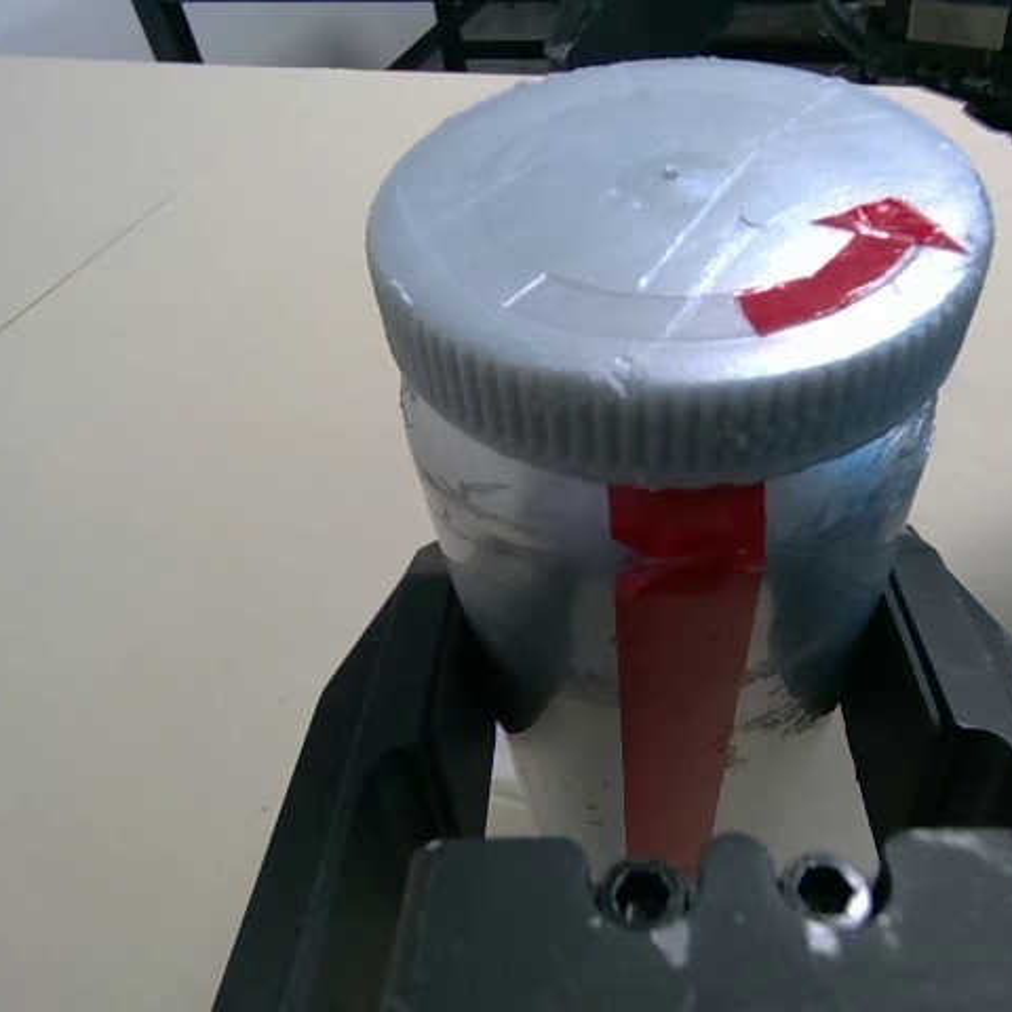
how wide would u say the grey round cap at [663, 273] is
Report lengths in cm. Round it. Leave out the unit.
5

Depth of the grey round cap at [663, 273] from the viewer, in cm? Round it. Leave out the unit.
6

